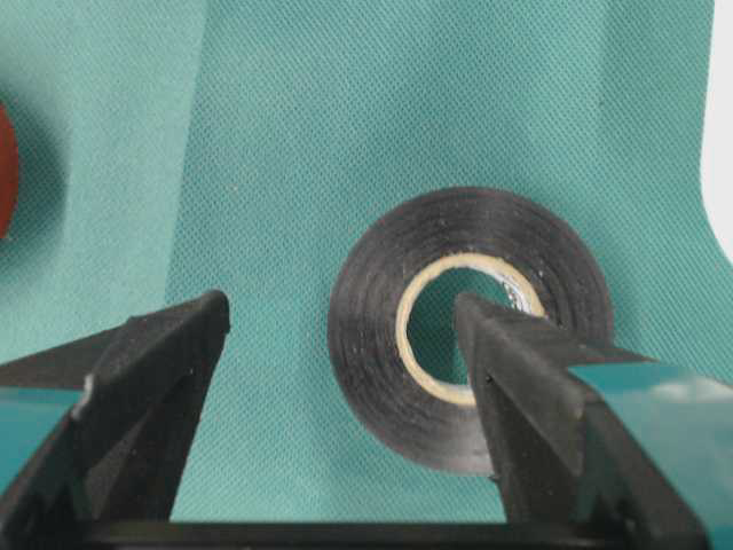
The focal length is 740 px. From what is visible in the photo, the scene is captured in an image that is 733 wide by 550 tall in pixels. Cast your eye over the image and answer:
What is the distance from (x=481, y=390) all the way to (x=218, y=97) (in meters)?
0.11

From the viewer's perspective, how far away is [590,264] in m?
0.18

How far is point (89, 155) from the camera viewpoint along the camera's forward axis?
0.20 m

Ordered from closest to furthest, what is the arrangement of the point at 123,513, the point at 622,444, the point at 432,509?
the point at 622,444 < the point at 123,513 < the point at 432,509

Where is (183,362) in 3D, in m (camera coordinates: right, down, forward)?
(-0.031, 0.014, 0.131)

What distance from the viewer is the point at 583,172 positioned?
0.20 m

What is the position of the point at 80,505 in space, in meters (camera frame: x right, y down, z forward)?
(-0.036, 0.028, 0.094)

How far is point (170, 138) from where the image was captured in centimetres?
20.1

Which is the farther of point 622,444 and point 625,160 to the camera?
point 625,160

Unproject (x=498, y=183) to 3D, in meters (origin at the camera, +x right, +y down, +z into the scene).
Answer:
(0.037, -0.028, 0.201)

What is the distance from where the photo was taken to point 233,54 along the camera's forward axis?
202mm

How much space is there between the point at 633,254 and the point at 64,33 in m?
0.17

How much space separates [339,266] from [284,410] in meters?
0.04

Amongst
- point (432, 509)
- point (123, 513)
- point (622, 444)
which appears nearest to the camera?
point (622, 444)

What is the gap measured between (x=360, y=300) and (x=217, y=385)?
48 mm

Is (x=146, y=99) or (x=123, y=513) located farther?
(x=146, y=99)

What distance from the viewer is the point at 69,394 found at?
91 mm

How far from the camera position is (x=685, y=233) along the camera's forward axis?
0.20 metres

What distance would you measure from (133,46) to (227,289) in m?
0.07

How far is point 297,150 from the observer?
0.20m

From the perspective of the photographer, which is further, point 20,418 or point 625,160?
point 625,160

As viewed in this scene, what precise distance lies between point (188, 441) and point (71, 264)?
84mm

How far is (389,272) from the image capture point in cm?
18.2
